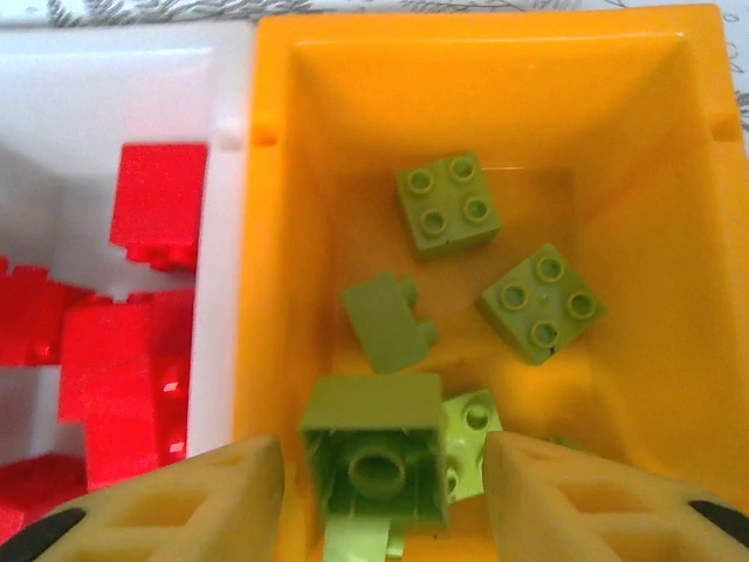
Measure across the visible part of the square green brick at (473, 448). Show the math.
Actual size ~ 3.2 cm
Opposite edges: (471, 393), (475, 495)
Size in pixels = sqrt((475 - 471)**2 + (495 - 393)**2) = 102 px
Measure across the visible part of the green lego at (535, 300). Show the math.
Actual size ~ 3.1 cm
Opposite edges: (511, 270), (568, 342)
Size in pixels = sqrt((568 - 511)**2 + (342 - 270)**2) = 92 px
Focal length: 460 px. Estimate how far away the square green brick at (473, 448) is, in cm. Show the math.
Depth = focal length * actual size / size in pixels = 460 * 3.2 / 102 = 14.4 cm
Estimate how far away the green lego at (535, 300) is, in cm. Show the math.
Depth = focal length * actual size / size in pixels = 460 * 3.1 / 92 = 15.5 cm
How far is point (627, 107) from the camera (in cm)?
13.9
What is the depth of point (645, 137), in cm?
13.2
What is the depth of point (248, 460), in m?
0.078
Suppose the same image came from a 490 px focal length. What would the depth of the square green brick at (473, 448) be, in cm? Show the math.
Depth = focal length * actual size / size in pixels = 490 * 3.2 / 102 = 15.4 cm
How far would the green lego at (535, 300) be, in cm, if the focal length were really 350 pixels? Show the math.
Depth = focal length * actual size / size in pixels = 350 * 3.1 / 92 = 11.8 cm
